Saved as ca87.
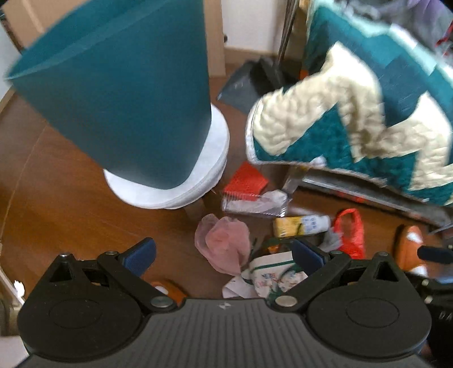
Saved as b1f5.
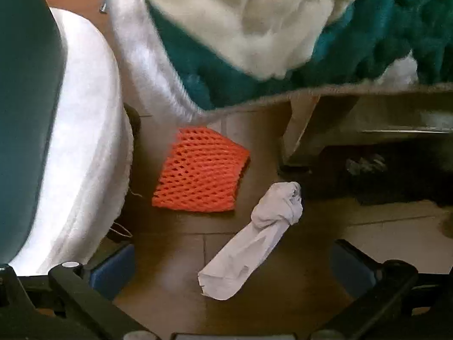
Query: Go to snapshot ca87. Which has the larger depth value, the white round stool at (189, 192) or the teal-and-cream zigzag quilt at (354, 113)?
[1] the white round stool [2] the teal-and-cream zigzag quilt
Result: [1]
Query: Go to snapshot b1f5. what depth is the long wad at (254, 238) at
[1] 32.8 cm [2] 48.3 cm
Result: [1]
